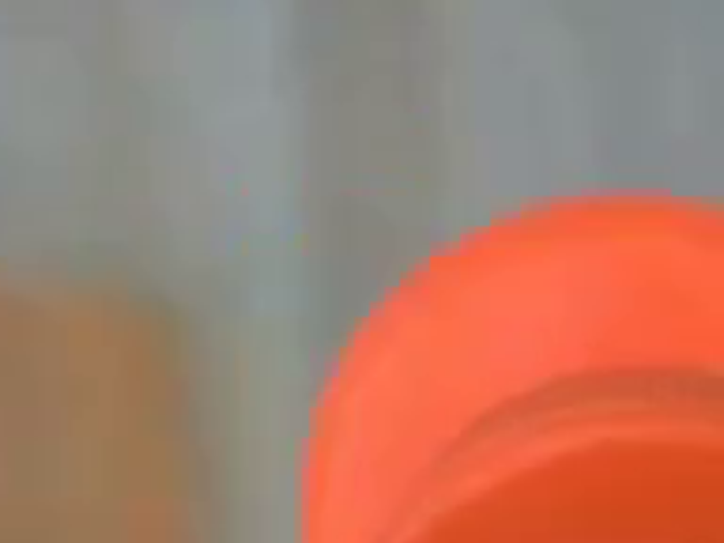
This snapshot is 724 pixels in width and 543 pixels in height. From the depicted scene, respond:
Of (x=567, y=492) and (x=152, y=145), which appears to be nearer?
(x=567, y=492)

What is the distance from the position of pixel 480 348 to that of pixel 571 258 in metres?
0.013

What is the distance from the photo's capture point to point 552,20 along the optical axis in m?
0.333

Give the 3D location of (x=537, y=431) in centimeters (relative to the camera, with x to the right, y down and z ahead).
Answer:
(1.2, 1.1, 8.3)

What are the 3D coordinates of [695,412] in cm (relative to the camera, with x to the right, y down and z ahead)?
(2.3, 1.0, 8.0)

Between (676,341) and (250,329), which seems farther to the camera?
(250,329)

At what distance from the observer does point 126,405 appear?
1.258ft

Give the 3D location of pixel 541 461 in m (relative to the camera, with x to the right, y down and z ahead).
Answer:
(0.012, 0.013, 0.081)

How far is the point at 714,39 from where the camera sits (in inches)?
12.47

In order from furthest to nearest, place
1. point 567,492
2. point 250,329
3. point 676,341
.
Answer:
point 250,329, point 676,341, point 567,492

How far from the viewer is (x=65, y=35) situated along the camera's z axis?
38.7cm

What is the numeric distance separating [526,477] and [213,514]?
305 mm

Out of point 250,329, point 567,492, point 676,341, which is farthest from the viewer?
point 250,329

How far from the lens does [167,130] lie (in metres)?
0.376

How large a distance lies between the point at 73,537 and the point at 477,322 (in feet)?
0.967

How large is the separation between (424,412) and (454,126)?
226mm

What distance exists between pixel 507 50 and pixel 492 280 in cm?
22.0

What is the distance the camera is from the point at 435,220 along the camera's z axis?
13.63 inches

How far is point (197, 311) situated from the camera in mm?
374

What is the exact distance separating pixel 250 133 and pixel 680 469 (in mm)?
297

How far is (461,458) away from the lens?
86 millimetres

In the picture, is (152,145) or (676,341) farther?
(152,145)

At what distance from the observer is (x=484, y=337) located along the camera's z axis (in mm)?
125
